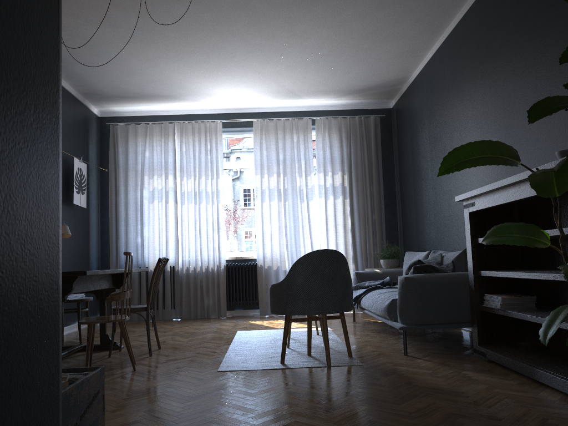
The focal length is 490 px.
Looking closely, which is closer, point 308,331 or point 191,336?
point 308,331

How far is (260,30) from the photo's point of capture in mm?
4823

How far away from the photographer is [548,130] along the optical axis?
3252 mm

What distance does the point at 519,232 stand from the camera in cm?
158

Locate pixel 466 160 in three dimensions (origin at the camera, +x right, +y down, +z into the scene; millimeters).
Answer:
(637, -211, 1719)

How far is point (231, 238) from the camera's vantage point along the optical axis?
7102 mm

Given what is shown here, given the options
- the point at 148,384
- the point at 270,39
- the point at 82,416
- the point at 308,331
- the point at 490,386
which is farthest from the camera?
the point at 270,39

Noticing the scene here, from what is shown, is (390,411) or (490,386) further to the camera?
(490,386)

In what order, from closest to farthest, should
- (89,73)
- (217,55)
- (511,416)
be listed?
(511,416)
(217,55)
(89,73)

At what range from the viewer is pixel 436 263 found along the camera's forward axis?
422 centimetres

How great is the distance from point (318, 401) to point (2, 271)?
1.82 m

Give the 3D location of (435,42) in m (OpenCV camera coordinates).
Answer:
(1.62, -1.90, 5.25)

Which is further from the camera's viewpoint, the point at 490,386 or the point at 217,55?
the point at 217,55

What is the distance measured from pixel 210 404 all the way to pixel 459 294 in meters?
2.03

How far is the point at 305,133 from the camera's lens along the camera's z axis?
7.00 metres

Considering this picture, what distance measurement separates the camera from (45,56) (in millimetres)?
1435

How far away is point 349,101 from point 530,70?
3781 mm

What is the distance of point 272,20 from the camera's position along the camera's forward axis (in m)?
4.63

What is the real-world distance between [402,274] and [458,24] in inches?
104

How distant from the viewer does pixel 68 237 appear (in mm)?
4602

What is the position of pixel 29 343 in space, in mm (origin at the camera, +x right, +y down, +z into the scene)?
(-661, 319, 1279)

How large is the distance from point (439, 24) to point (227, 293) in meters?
4.25

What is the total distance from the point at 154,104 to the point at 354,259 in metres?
3.54
